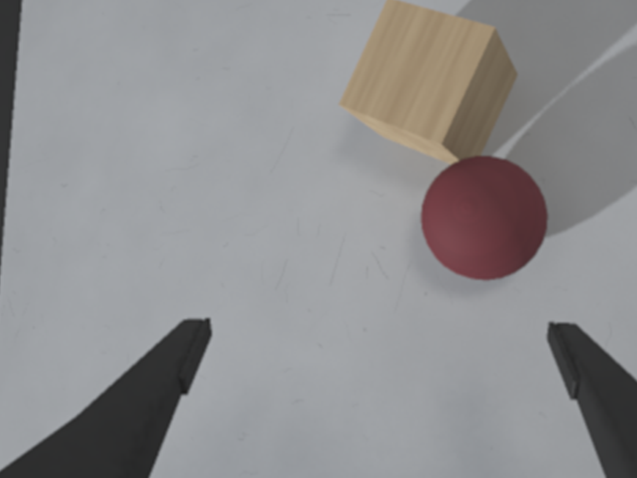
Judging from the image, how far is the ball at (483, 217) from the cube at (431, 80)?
4.7 cm
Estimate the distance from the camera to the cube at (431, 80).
18.4 cm
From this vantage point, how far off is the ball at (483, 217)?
17.1 cm
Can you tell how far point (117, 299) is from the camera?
28.6 cm
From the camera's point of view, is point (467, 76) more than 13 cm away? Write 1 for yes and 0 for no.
1
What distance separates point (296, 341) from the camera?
24.0 cm
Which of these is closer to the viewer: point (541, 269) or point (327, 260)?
Point (541, 269)
